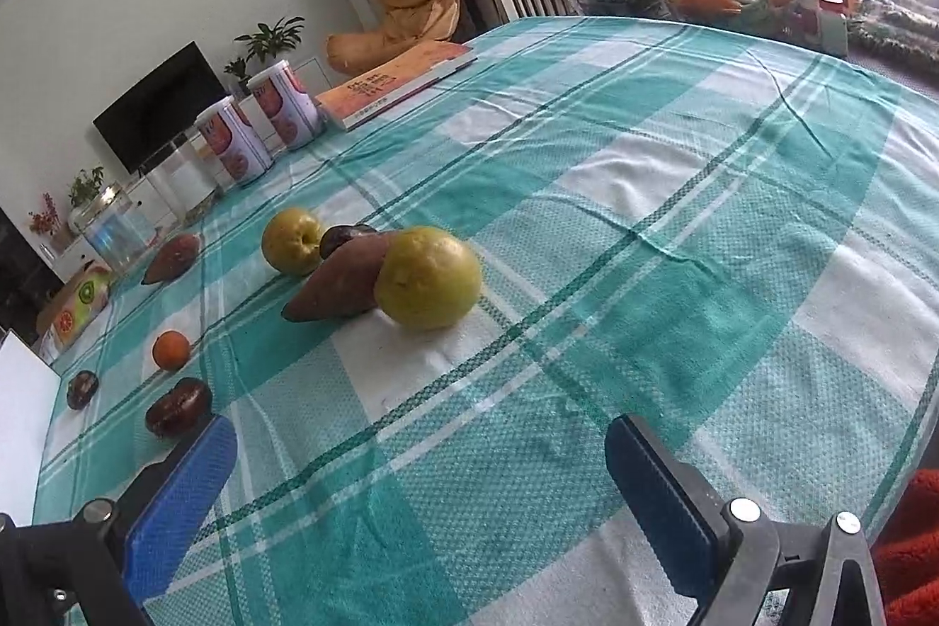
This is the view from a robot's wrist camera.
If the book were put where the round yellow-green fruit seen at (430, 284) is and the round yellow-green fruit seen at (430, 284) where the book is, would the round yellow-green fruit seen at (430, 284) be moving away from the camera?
yes
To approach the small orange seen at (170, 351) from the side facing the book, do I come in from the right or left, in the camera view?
right
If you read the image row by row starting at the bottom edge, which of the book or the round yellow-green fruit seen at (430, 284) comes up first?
the round yellow-green fruit
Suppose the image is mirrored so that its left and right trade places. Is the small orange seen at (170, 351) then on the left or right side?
right
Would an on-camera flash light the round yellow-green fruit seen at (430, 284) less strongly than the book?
no
